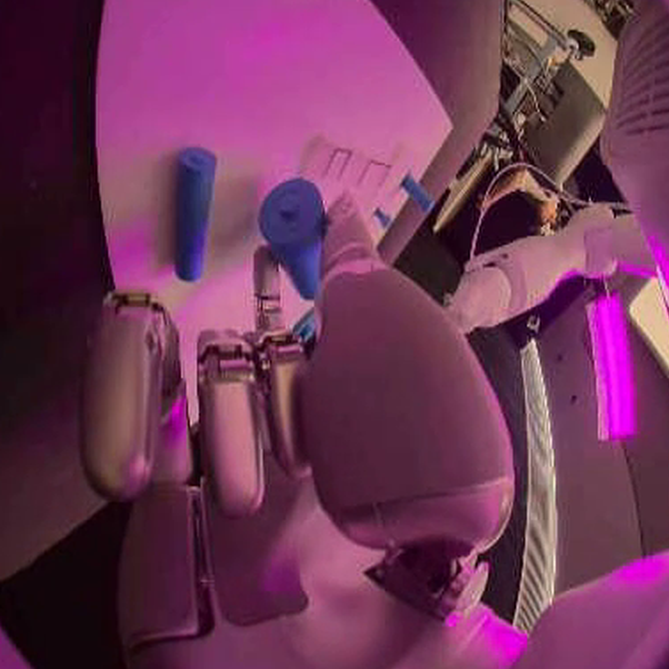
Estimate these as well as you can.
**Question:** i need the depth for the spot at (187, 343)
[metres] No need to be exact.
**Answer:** Close to 0.16 metres.

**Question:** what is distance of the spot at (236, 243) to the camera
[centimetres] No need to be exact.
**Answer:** Maybe 13 centimetres.

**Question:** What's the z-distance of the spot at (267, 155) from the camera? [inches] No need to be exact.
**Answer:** Looks like 4 inches.

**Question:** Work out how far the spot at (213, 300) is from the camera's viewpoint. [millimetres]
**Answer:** 151 millimetres, roughly.

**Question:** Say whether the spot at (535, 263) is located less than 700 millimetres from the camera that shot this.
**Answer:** Yes

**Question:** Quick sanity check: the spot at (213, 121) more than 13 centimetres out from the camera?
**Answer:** No

